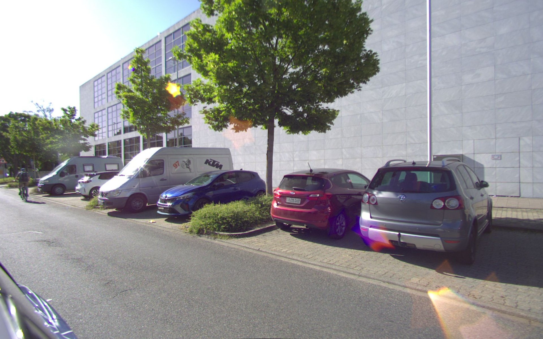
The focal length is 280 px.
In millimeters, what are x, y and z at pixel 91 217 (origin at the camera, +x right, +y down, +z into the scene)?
(-5689, 1536, 9120)

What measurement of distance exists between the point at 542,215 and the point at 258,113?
7.58 meters

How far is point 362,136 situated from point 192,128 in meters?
16.2

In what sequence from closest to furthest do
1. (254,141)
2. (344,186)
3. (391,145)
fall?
(344,186) < (391,145) < (254,141)

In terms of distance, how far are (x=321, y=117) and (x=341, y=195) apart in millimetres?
3037

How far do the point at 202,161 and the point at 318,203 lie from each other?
766 cm

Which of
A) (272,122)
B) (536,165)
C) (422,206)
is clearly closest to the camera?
(422,206)

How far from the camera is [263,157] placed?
792 inches

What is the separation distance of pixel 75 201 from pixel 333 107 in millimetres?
13030

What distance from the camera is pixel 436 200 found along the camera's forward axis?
4.21 m

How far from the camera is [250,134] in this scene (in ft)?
68.9

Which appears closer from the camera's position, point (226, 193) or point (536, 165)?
point (226, 193)

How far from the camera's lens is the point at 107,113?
39.5 metres

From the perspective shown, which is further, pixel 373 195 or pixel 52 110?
pixel 52 110

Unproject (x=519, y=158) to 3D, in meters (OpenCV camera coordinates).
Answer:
(10.04, -0.41, 11.21)

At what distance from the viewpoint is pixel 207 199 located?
864 cm

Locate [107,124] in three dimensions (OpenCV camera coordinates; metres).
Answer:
(-22.34, -5.98, 39.57)

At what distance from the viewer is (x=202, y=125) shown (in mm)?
24999

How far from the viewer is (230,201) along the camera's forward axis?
7610 mm

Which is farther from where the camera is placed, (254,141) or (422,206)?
(254,141)

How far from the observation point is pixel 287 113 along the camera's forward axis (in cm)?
862

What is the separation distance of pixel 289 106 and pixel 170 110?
7338 millimetres

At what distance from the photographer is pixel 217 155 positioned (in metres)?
13.0
